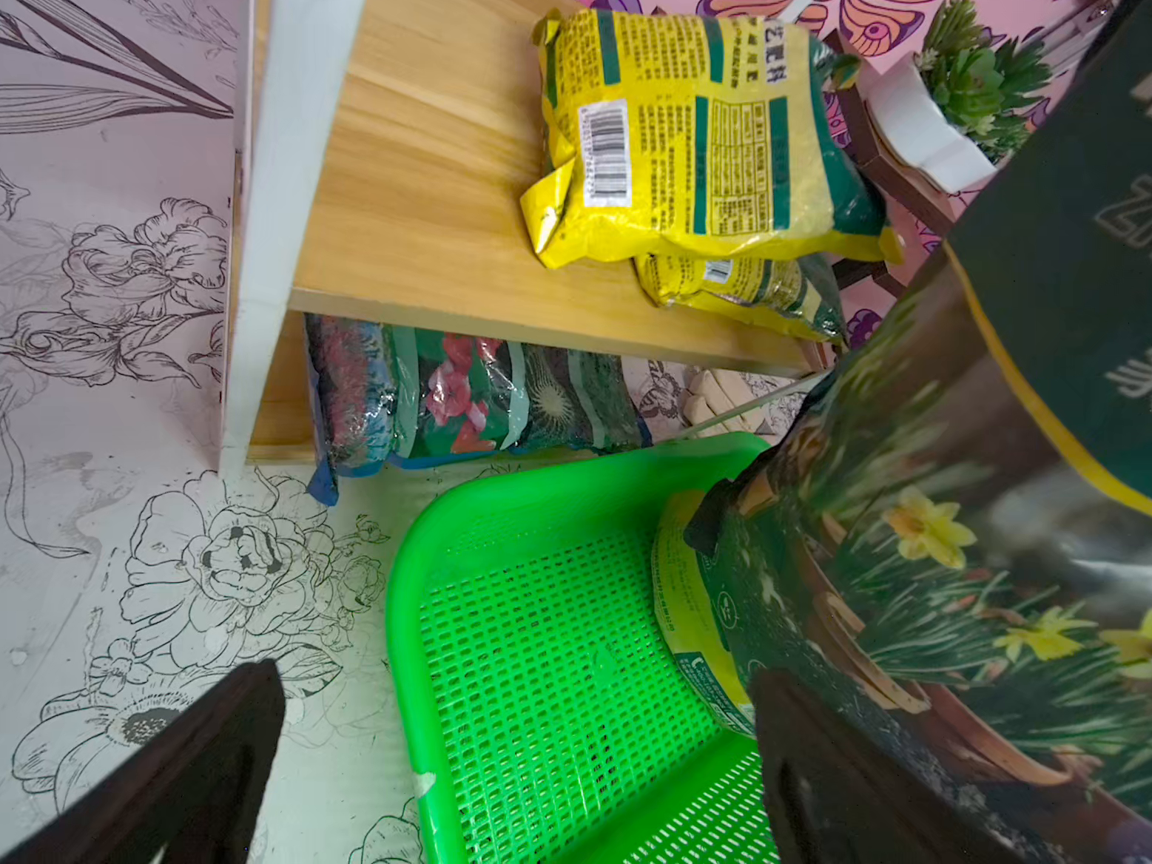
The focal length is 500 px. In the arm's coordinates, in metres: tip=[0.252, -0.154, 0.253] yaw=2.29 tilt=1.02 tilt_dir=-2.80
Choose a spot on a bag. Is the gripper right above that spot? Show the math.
Bag: at (1059, 437)
Going straight down, the gripper lands at: (295, 675)
Error right in the image: about 0.160 m
Error up in the image: about 0.062 m
Image right, in the arm's axes = (cos(yaw), sin(yaw)) = (cos(2.29), sin(2.29)) = (-0.659, 0.752)
Image up, in the arm's axes = (-sin(yaw), cos(yaw)) = (-0.752, -0.659)
Move = error right * image right + error up * image up = 0.160 * (-0.659, 0.752) + 0.062 * (-0.752, -0.659) = (-0.152, 0.079) m
New position = tip + move = (0.252, -0.154) + (-0.152, 0.079) = (0.100, -0.075) m
Length of the move = sqrt((-0.152)^2 + 0.079^2) = 0.171 m
Lined up (within 0.02 m)? 0.171 >= 0.02, so no
